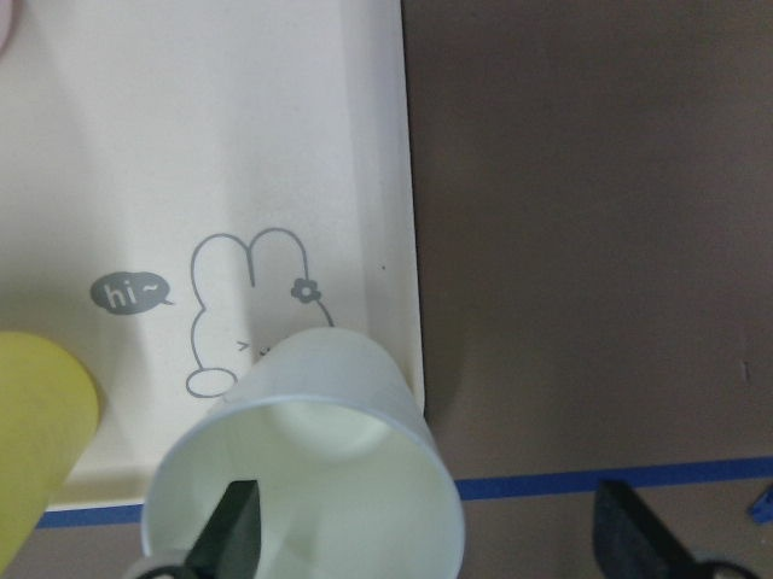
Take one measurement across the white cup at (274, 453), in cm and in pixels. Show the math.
Actual size ~ 6.7 cm
Edge pixels: (168, 453), (437, 453)
Size in the image = 437 - 168 = 269 px
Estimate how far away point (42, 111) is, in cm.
18.6
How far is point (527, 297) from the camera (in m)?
0.211
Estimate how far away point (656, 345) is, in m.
0.217
